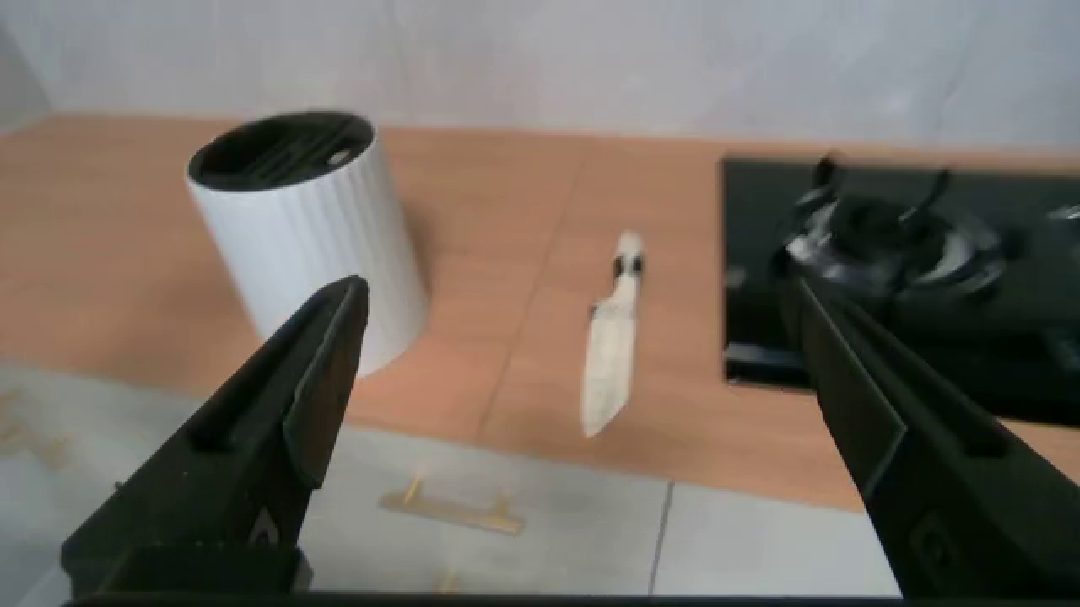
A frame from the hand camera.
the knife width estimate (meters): 0.045
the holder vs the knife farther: knife
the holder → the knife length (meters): 0.264
